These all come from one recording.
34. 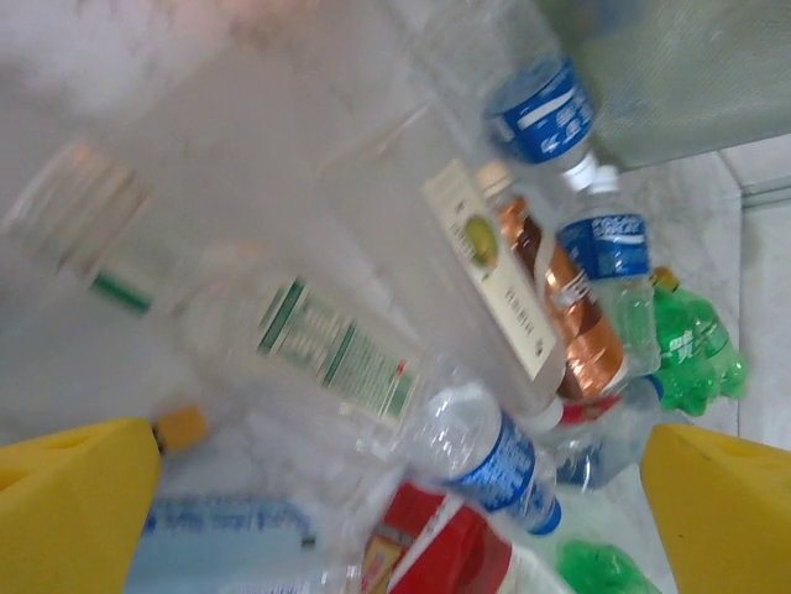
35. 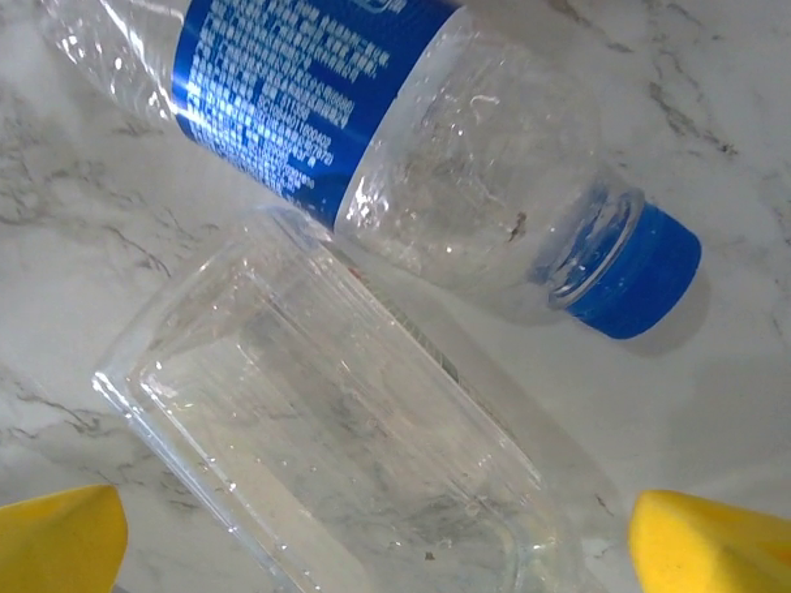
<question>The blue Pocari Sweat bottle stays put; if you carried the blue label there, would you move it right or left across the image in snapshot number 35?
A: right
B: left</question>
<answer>A</answer>
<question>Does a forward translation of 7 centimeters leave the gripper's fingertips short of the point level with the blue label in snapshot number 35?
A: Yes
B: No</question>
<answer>B</answer>
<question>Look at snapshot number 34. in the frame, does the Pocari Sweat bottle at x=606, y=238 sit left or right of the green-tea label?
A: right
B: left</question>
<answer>A</answer>
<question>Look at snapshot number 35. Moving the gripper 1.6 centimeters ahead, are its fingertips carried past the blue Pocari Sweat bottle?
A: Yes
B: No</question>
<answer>B</answer>
